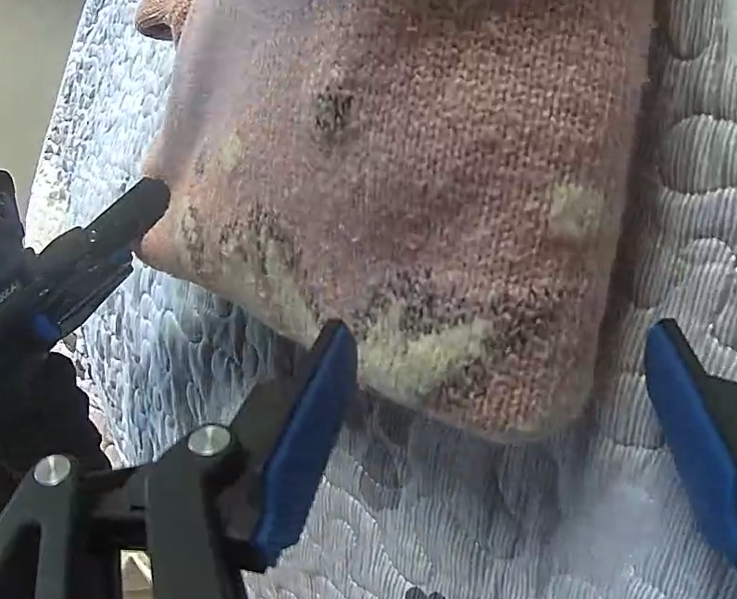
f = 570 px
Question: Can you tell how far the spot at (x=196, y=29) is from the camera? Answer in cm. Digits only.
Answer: 18.2

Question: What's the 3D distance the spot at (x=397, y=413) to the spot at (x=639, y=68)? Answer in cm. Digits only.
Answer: 13.0

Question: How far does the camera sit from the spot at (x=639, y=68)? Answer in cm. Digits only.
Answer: 10.3

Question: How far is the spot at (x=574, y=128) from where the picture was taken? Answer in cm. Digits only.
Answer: 10.2

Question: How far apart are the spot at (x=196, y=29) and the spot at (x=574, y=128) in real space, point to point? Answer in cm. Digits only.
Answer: 14.5

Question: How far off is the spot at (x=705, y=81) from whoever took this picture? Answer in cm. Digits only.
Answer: 10.2

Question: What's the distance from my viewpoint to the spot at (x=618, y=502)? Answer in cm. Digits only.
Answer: 12.6

